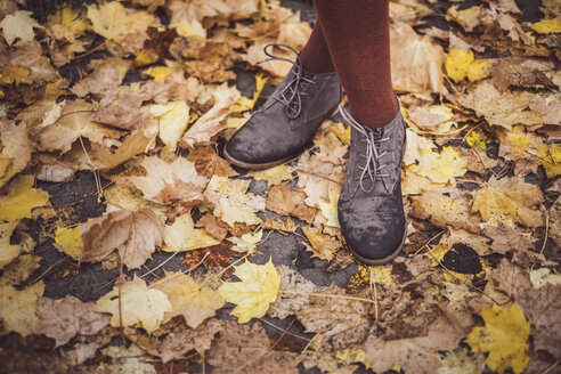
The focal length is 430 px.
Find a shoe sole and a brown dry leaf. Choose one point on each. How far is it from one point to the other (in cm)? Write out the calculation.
Shoe sole: at (273, 162), depth ≈ 72.8 cm
Brown dry leaf: at (507, 106), depth ≈ 76.9 cm
Difference across the image ≈ 42.7 cm
Depth difference = 76.9 - 72.8 = 4.1 cm
Straight-line distance = √(difference across the image² + depth difference²) = √(42.7² + 4.1²) = 42.9 cm
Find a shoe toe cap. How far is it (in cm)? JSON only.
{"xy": [373, 232], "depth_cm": 61.3}
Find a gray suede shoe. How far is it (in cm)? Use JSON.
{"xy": [374, 192], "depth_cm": 64.1}
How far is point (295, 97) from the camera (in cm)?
72.9
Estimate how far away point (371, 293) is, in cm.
59.0
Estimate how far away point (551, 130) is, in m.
0.74
